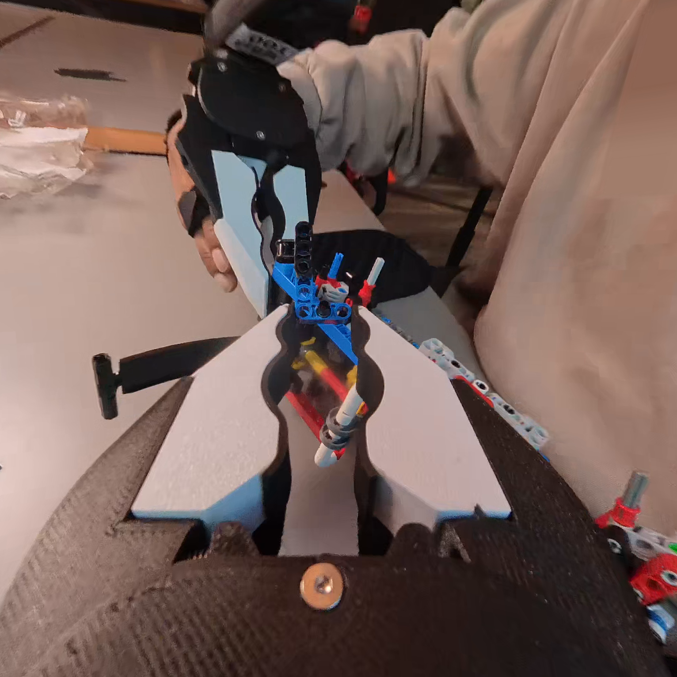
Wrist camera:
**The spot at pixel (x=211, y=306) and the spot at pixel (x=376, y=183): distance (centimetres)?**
99.4

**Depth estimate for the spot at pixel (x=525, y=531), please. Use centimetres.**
6.2

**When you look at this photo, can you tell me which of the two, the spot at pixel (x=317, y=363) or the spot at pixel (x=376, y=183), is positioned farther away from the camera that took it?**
spot at pixel (x=376, y=183)

